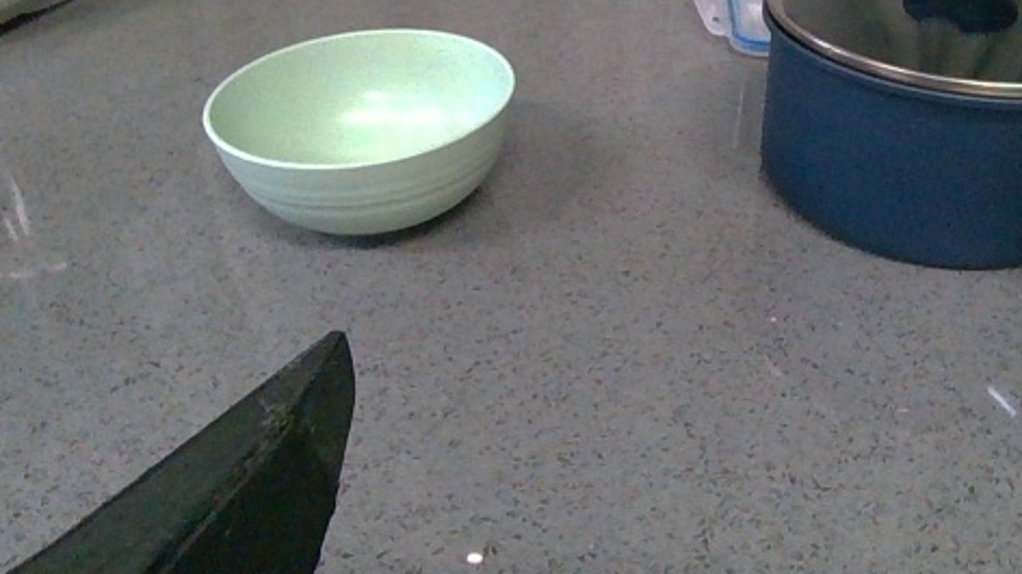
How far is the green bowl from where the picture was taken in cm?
about 43.5 cm

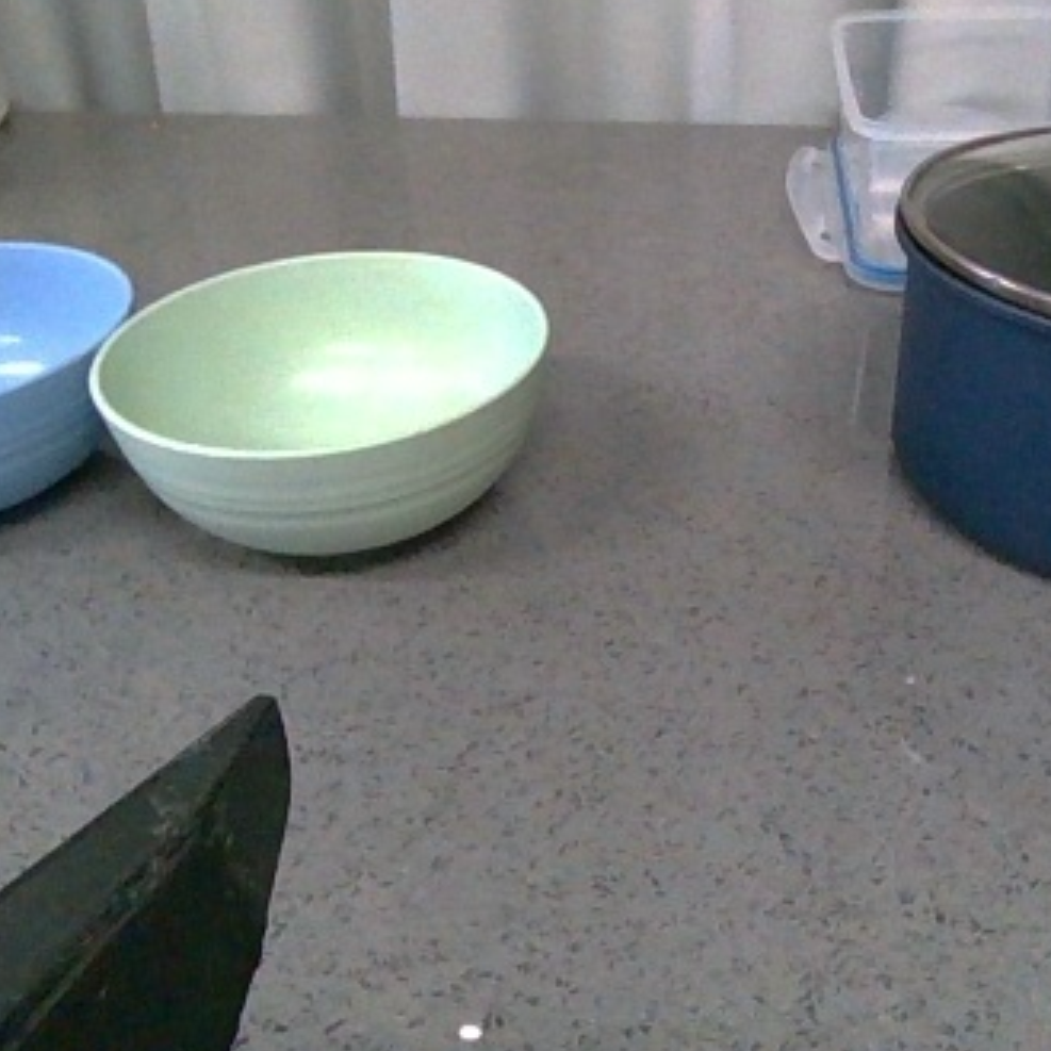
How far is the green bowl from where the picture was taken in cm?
about 43.7 cm

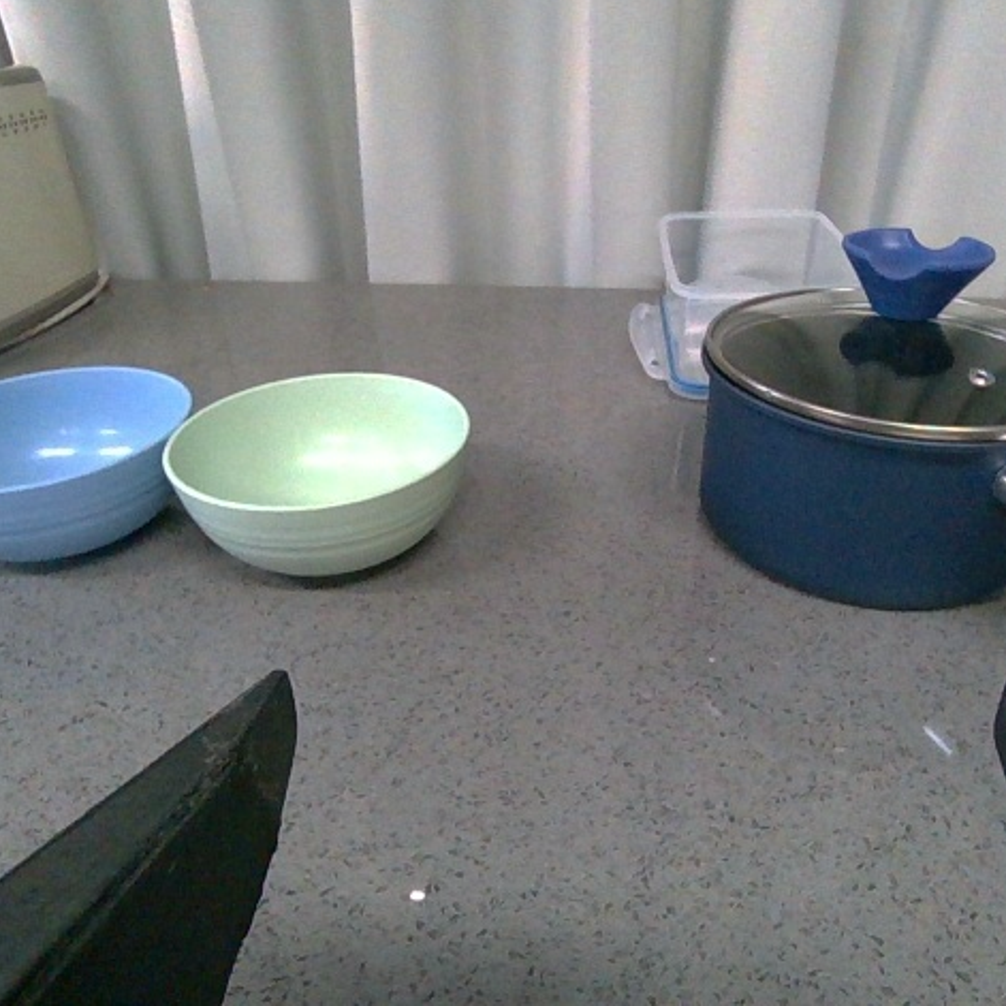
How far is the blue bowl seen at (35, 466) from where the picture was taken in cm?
about 44.2 cm

